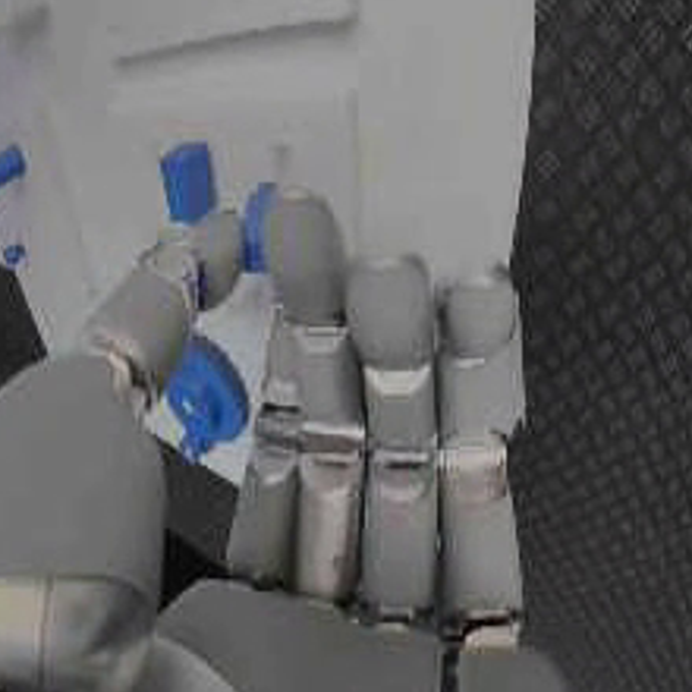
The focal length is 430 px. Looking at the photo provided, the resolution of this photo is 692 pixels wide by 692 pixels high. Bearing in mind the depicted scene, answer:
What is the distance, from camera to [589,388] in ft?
0.48

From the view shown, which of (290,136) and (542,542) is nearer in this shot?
(290,136)

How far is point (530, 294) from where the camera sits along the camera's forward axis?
0.14 metres

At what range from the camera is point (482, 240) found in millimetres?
135

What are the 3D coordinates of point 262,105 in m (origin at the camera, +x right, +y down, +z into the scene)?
(-0.025, -0.064, 0.132)

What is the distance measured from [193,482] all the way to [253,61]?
27.1 centimetres

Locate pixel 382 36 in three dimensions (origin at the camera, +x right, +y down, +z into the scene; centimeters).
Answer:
(1.4, -7.2, 11.5)

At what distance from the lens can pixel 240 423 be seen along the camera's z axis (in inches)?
8.80

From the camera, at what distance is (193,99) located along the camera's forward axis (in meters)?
0.14

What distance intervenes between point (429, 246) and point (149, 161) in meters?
0.12

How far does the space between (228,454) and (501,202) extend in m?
0.21

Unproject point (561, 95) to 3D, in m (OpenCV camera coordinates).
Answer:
(0.064, -0.054, 0.110)

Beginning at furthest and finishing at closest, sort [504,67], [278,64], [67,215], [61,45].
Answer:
[67,215] > [61,45] > [278,64] > [504,67]

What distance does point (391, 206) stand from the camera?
141mm

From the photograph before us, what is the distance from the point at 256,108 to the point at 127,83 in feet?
0.23

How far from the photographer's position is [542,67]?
109mm

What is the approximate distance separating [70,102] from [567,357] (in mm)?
238

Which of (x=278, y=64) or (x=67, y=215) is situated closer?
(x=278, y=64)

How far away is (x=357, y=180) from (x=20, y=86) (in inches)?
8.03

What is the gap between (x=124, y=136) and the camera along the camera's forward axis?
6.52 inches

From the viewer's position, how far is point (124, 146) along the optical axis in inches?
6.64

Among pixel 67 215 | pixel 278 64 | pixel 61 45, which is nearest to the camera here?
pixel 278 64
